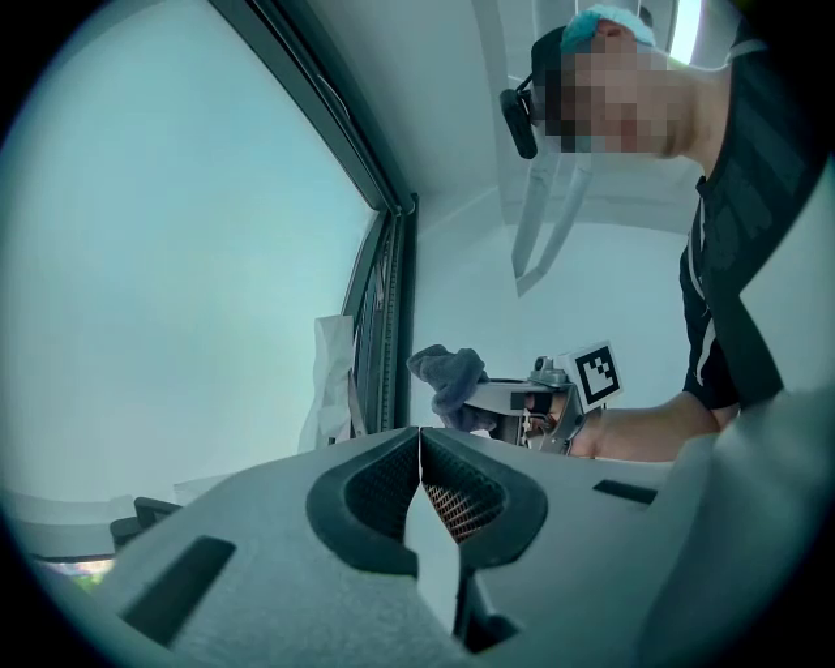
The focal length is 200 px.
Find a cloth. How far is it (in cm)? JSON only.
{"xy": [446, 380], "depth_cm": 20.2}
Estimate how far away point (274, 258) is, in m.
0.293
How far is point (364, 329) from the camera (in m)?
0.492
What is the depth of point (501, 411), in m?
0.196
